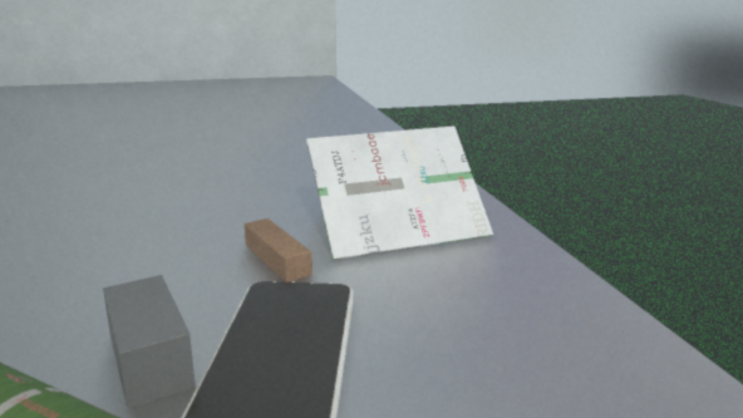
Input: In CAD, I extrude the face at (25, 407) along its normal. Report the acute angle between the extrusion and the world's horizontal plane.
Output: 87 degrees
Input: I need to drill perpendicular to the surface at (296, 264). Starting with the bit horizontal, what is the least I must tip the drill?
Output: 0 degrees
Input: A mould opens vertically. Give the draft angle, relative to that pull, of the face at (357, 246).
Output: 44 degrees
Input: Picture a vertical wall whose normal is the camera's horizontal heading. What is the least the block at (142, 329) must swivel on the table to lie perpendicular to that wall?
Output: 31 degrees
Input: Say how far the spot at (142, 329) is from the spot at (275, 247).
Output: 13.5 centimetres
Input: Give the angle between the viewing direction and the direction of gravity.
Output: 69 degrees
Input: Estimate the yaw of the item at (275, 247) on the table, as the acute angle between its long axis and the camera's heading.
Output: 35 degrees
